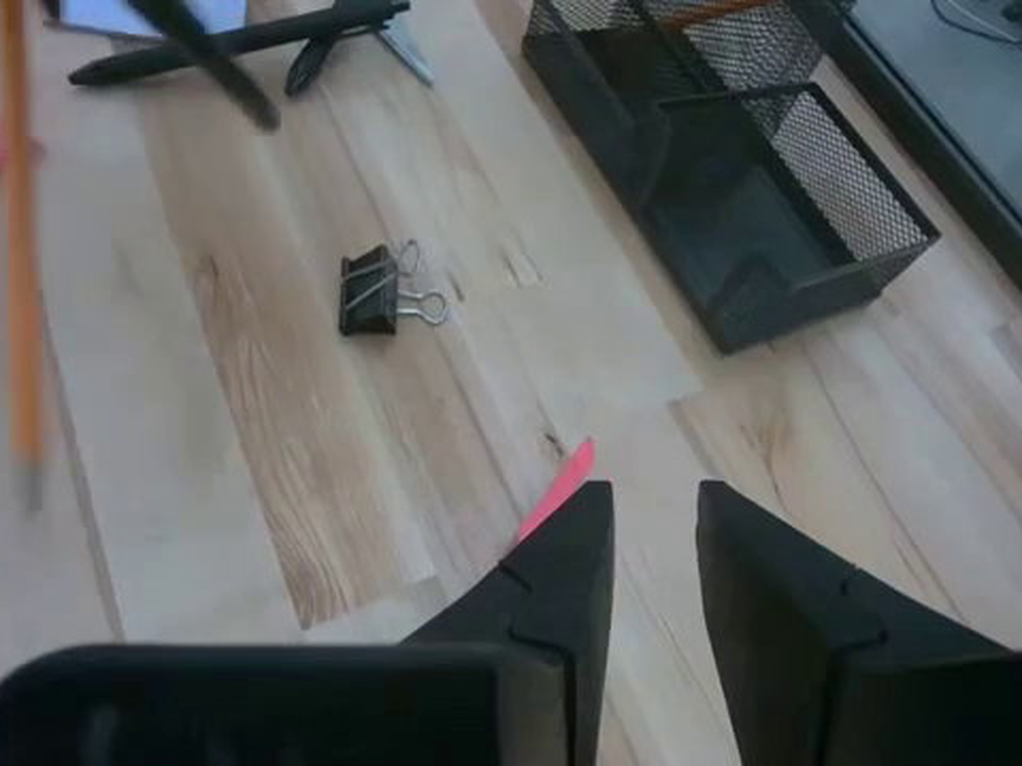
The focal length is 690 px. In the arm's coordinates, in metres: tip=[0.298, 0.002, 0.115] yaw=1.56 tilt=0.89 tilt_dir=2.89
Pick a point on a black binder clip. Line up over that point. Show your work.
Black binder clip: at (380, 292)
Going straight down, the gripper lands at: (504, 632)
Gap right in the picture ≈ -0.056 m
Gap up in the picture ≈ 0.118 m
Picture right, in the arm's axes = (cos(yaw), sin(yaw)) = (cos(1.56), sin(1.56)) = (0.011, 1.000)
Picture up, in the arm's axes = (-sin(yaw), cos(yaw)) = (-1.000, 0.011)
Move = gap right · picture right + gap up · picture up = -0.056 · (0.011, 1.000) + 0.118 · (-1.000, 0.011) = (-0.119, -0.055) m
Target = tip + move = (0.298, 0.002) + (-0.119, -0.055) = (0.179, -0.053) m
Distance to move = √((-0.119)² + (-0.055)²) = 0.131 m
Lined up before moving (within 0.02 m)? 0.131 ≥ 0.02, so no
